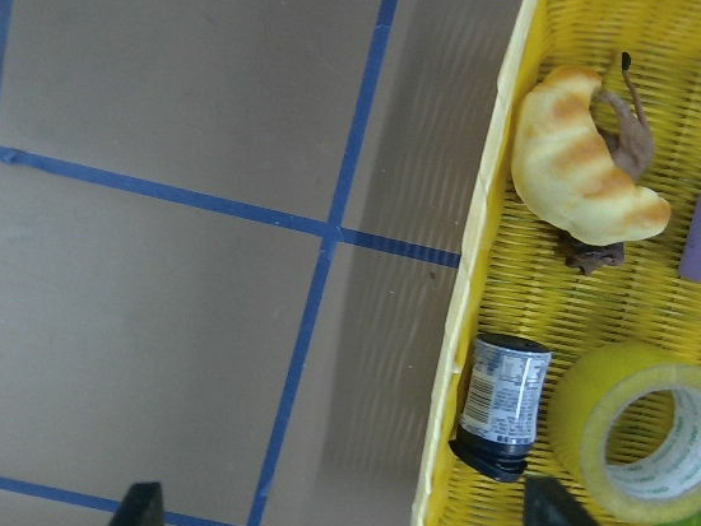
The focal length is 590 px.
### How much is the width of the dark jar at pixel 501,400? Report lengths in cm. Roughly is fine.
about 4 cm

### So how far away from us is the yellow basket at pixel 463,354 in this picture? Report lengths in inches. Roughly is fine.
about 15 in

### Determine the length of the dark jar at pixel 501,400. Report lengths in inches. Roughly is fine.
about 4 in

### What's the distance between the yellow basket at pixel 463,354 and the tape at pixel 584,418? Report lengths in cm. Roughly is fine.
about 9 cm

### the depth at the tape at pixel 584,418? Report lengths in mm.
about 378 mm

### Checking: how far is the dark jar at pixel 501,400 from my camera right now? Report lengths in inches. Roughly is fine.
about 15 in

